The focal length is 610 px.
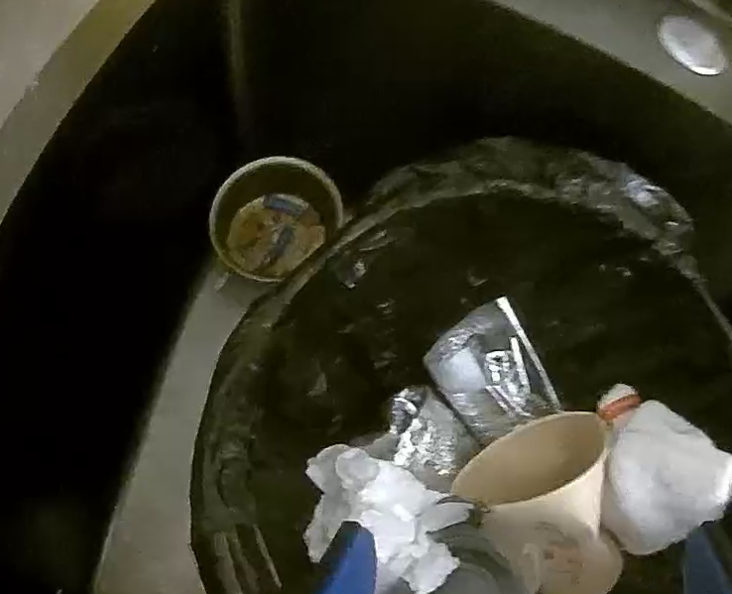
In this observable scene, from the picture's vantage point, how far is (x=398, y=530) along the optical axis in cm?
25.6

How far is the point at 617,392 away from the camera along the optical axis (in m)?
0.286

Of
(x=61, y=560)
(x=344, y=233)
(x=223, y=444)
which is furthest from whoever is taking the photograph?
(x=61, y=560)

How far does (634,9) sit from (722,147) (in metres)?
0.074

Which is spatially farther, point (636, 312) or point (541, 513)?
point (636, 312)

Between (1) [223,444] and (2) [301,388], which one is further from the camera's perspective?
(2) [301,388]

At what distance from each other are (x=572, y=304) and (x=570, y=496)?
0.107 meters

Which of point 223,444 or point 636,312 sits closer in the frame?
point 223,444

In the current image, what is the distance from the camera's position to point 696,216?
0.268 meters

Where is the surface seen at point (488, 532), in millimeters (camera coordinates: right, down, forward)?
(55, 110, 269)

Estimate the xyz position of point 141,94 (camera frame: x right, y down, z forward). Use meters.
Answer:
(-0.093, -0.080, 0.224)

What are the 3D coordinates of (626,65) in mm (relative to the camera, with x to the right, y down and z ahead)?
(98, -97, 219)

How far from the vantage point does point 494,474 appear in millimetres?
278

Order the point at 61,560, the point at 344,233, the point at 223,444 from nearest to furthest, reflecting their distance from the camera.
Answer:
1. the point at 223,444
2. the point at 344,233
3. the point at 61,560

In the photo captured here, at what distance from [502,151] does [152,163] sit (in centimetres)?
15.5

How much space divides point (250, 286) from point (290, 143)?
0.085m

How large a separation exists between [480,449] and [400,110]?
174 millimetres

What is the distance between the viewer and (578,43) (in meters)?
0.219

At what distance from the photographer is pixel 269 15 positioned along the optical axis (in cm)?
26.2

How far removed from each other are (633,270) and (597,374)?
0.070 m

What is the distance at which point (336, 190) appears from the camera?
0.361m

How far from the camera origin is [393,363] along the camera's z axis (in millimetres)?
326

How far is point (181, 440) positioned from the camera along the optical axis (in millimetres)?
328
